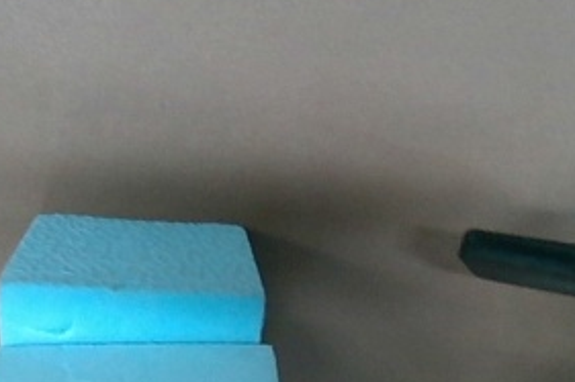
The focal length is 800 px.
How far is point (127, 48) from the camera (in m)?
0.216
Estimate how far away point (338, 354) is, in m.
0.245
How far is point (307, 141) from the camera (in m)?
0.225
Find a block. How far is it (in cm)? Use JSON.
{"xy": [84, 280], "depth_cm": 16.8}
